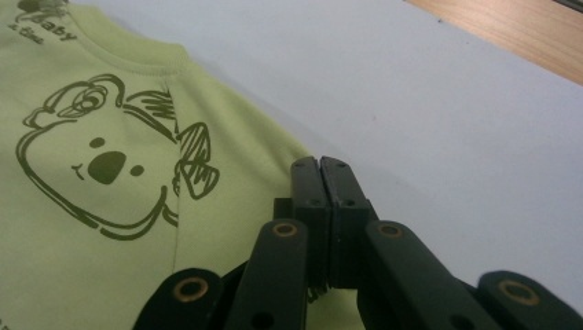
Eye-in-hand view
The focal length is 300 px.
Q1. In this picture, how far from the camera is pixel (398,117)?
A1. 6.1 inches

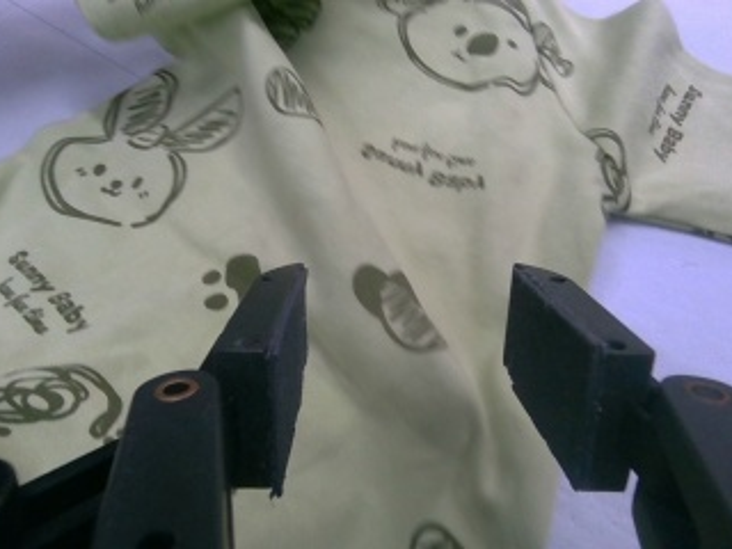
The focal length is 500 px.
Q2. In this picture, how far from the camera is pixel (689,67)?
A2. 9.0 inches

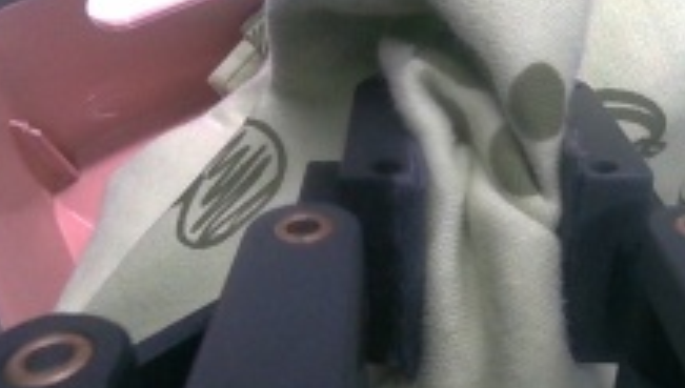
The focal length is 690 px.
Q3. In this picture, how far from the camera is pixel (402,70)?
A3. 3.9 inches

